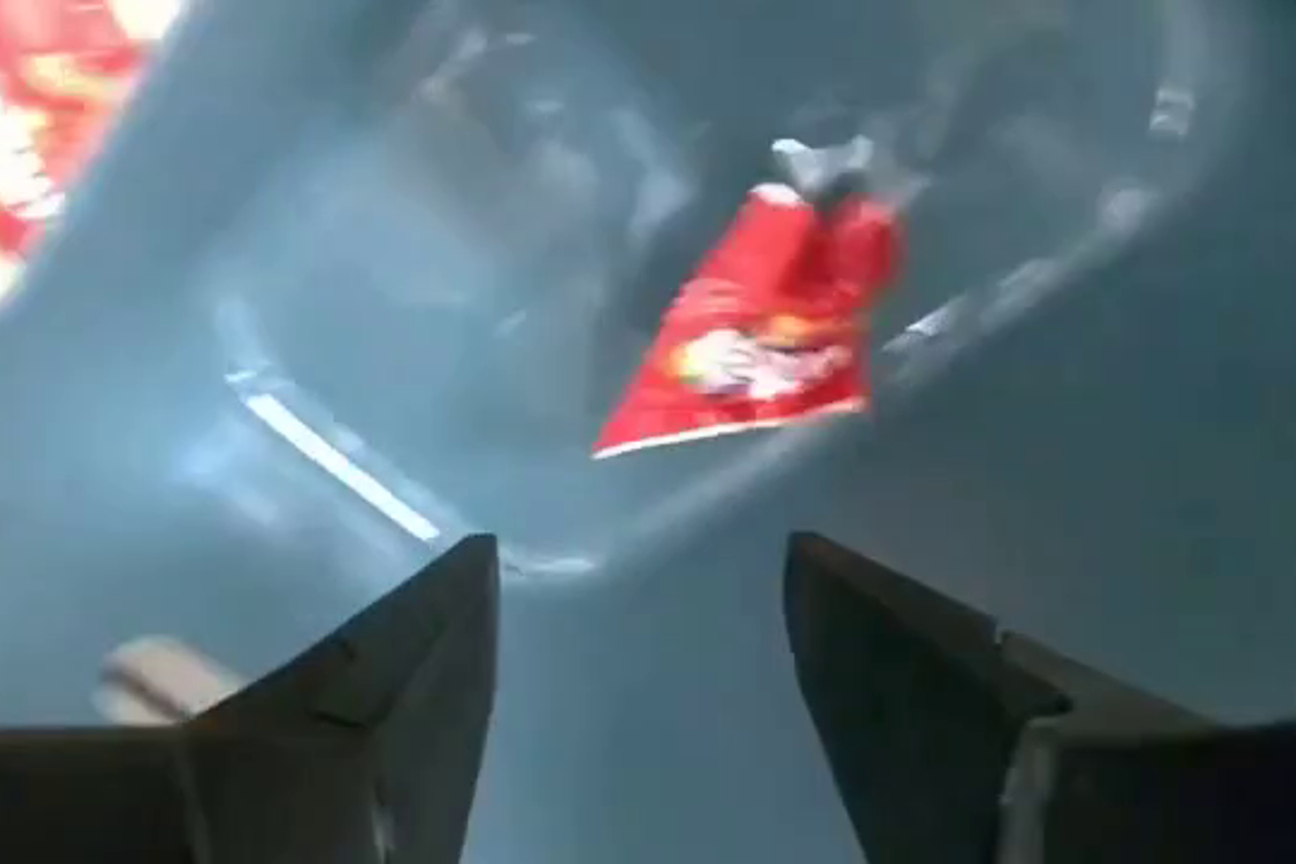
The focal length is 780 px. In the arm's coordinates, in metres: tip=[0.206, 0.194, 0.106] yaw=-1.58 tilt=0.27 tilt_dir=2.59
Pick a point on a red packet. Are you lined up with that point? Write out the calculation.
Red packet: pixel (759, 351)
Going straight down, the gripper lands at: (680, 303)
Error right in the picture ≈ 0.019 m
Error up in the picture ≈ -0.011 m
Picture right, in the arm's axes = (cos(yaw), sin(yaw)) = (cos(-1.58), sin(-1.58)) = (-0.009, -1.000)
Picture up, in the arm's axes = (-sin(yaw), cos(yaw)) = (1.000, -0.009)
Move = error right × picture right + error up × picture up = 0.019 × (-0.009, -1.000) + (-0.011) × (1.000, -0.009) = (-0.011, -0.019) m
Target = tip + move = (0.206, 0.194) + (-0.011, -0.019) = (0.195, 0.175) m
Length of the move = √((-0.011)² + (-0.019)²) = 0.022 m
Lined up (within 0.02 m)? 0.022 ≥ 0.02, so no
